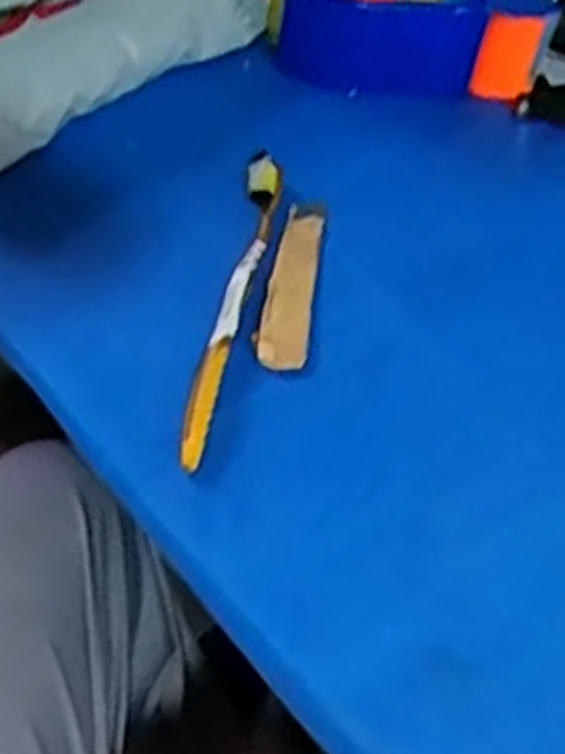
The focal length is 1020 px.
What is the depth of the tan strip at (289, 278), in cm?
50.7
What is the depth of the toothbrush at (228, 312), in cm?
49.1
